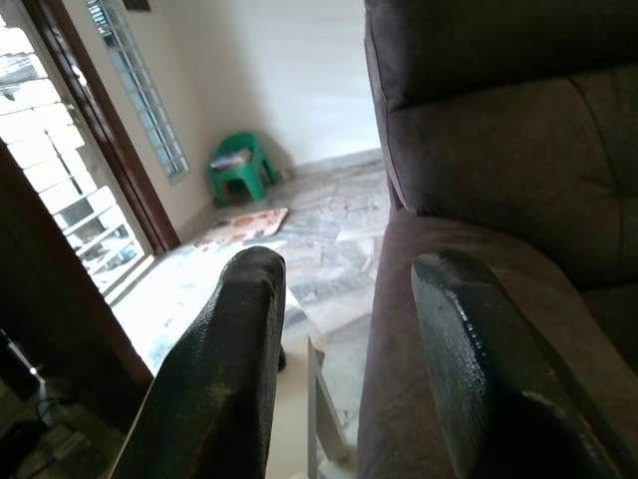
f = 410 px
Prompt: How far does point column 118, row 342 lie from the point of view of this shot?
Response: About 81 centimetres from the camera.

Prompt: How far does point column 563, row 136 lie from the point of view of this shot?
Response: About 56 centimetres from the camera.

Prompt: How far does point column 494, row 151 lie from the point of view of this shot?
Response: About 58 centimetres from the camera.

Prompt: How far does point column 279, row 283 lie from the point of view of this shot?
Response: About 9 centimetres from the camera.

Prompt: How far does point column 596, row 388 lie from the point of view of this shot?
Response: About 34 centimetres from the camera.

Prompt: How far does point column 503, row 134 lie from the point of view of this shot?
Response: About 58 centimetres from the camera.

